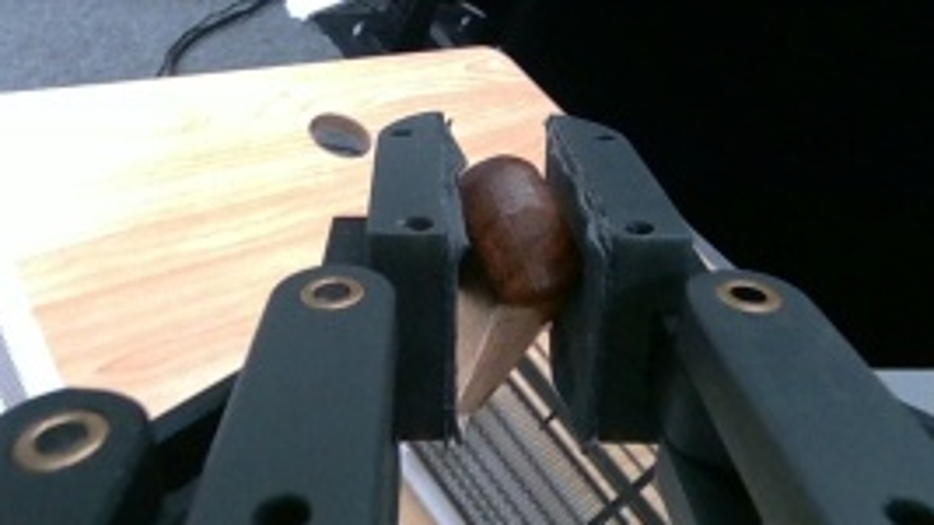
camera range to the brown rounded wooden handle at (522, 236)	4 inches.
